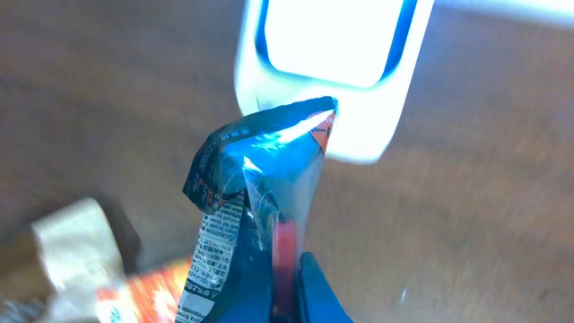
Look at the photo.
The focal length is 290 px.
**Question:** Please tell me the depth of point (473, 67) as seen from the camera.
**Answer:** 20.0 centimeters

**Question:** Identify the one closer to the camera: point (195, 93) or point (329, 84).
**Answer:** point (329, 84)

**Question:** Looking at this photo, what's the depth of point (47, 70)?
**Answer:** 24.5 centimeters

